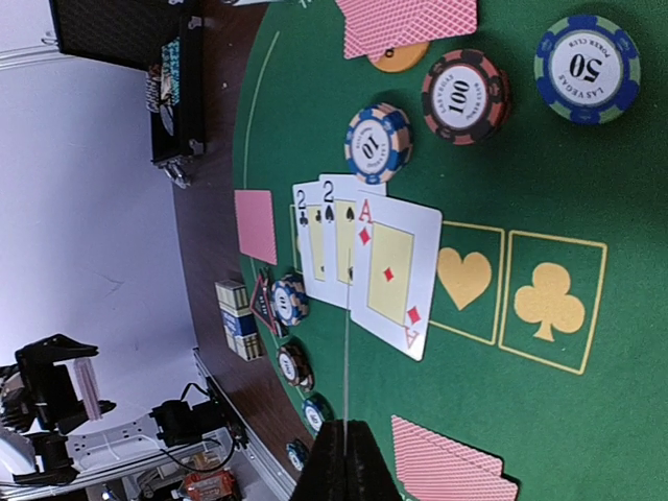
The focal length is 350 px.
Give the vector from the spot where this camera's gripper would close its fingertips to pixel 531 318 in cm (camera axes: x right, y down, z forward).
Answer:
(8.1, -2.4, 4.2)

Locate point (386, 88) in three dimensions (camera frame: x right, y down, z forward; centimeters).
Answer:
(2.5, -8.5, 17.5)

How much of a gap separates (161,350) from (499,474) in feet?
2.678

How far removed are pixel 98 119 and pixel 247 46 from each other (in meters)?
0.508

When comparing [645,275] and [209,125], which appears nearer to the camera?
[645,275]

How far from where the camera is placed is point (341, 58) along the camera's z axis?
19.8cm

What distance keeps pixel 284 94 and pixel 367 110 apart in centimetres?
11.4

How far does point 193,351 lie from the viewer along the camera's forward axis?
819 millimetres

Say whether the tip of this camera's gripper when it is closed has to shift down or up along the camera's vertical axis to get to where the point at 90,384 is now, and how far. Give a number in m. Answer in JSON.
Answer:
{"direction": "down", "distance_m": 0.081}

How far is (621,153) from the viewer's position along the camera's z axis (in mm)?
93

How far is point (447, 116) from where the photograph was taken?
0.446ft

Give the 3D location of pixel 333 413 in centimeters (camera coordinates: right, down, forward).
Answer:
(-0.5, 14.6, 28.9)

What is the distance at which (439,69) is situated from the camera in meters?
0.132

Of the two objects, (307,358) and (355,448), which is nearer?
(355,448)

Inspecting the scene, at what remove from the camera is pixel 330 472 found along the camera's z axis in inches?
2.62

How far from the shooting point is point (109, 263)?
2.173ft

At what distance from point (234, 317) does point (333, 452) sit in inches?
13.82

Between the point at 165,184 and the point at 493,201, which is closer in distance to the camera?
the point at 493,201

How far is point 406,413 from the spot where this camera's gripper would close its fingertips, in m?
0.137

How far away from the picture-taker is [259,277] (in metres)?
0.328

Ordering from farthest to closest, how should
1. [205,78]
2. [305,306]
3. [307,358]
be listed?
[205,78] → [307,358] → [305,306]

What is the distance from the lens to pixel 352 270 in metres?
0.229

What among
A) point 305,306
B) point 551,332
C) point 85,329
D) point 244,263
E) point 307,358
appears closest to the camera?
point 551,332

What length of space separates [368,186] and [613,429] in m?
0.178

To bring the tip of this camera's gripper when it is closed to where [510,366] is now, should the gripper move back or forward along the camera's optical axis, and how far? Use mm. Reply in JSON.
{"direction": "forward", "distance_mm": 53}

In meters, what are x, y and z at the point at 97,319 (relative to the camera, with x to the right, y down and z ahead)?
(-0.546, 0.163, 0.662)

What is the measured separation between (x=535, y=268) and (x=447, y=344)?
6.7cm
